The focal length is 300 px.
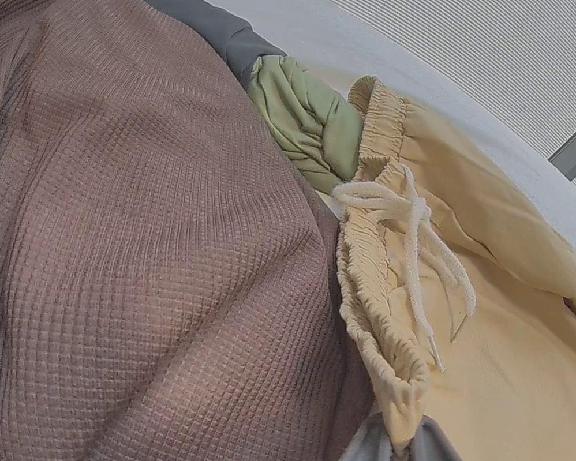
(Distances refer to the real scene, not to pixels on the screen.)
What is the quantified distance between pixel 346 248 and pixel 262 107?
11.8 centimetres

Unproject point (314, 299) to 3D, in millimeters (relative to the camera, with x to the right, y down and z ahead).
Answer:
(10, 28, 120)

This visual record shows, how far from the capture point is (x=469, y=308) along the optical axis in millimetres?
155

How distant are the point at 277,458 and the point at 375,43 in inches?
31.89

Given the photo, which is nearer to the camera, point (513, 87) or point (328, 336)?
point (328, 336)

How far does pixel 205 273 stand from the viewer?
0.318 feet

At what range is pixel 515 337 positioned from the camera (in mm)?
157

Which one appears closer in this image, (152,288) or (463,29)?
(152,288)

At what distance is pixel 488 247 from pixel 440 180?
6.1 cm

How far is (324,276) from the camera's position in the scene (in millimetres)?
129

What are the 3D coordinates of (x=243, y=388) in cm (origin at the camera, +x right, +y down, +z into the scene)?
(-1.7, 4.9, 9.1)

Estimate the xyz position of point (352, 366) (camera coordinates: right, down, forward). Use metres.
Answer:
(0.025, 0.058, 0.119)

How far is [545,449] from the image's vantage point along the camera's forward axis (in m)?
0.107

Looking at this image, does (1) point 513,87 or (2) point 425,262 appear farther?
(1) point 513,87

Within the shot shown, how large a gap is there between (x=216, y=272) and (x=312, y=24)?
0.553m

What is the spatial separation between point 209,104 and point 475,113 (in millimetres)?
817

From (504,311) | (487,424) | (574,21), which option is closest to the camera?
(487,424)

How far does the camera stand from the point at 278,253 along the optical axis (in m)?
0.118

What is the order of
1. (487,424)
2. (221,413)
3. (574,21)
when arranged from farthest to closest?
(574,21)
(487,424)
(221,413)

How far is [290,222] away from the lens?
0.428 feet

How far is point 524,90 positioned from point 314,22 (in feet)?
3.306

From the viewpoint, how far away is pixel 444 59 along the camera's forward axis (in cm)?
96.2

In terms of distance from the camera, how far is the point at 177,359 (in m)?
0.085
